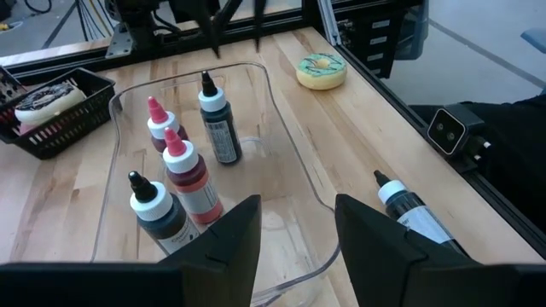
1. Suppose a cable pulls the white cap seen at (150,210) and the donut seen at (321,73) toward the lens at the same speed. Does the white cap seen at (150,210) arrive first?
Yes.
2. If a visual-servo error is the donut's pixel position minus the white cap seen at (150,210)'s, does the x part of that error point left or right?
Right.
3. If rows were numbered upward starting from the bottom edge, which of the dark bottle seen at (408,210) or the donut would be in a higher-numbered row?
The donut.
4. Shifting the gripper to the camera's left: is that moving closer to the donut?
No.
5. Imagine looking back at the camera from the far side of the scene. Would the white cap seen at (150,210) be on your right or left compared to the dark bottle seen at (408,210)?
Right.
